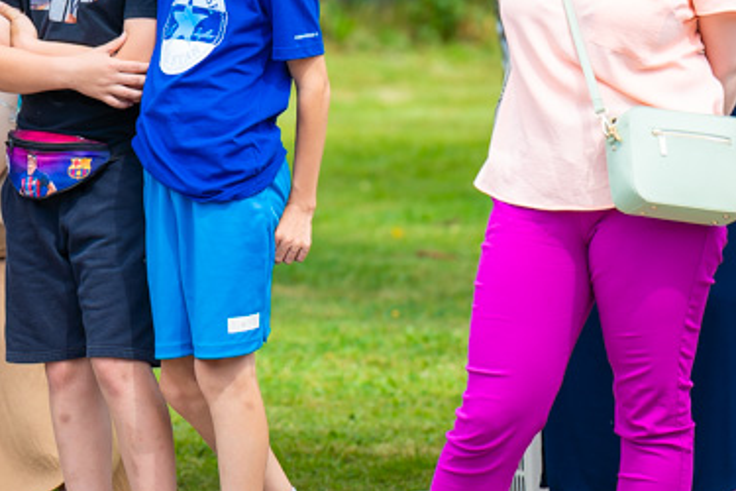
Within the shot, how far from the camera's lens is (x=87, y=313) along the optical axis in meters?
9.66

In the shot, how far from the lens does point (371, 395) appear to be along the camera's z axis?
16.5m

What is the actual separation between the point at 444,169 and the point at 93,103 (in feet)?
72.7

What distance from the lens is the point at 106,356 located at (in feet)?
31.5

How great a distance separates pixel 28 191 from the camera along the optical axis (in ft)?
32.0

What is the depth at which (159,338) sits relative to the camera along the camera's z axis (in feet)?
31.0

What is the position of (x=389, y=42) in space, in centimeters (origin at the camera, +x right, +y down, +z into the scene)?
(23, -217, 4446)

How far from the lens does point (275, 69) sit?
9.42 metres

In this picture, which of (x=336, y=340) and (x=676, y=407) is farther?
(x=336, y=340)

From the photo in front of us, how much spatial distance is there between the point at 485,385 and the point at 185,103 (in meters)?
1.38

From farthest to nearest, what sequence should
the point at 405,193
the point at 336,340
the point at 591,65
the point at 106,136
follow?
the point at 405,193 → the point at 336,340 → the point at 106,136 → the point at 591,65

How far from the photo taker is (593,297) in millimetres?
8468

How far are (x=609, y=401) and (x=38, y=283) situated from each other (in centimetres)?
169

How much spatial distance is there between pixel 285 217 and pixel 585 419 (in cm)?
167

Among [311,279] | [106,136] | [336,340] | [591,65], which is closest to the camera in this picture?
[591,65]

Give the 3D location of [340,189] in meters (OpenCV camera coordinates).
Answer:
(-0.20, -0.40, 29.72)

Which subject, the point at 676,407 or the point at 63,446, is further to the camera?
the point at 63,446

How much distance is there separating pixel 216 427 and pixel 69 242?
64cm

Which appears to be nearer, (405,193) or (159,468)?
(159,468)

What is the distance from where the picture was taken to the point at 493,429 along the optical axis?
8.17 metres

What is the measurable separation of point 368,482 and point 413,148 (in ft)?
69.3

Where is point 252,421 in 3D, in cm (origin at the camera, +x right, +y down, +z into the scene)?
(-26, 40, 940)

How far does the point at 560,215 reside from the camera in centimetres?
824
